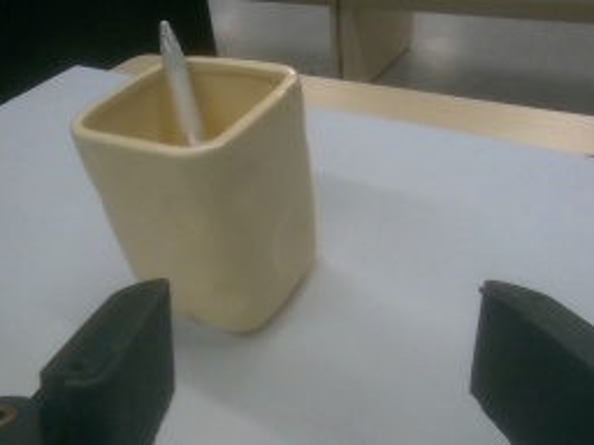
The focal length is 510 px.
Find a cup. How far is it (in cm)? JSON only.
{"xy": [207, 202], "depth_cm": 19.8}
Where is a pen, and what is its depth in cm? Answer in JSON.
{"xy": [175, 63], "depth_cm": 24.1}
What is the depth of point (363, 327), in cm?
25.6
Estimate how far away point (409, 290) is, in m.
0.27
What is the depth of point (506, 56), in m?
1.94
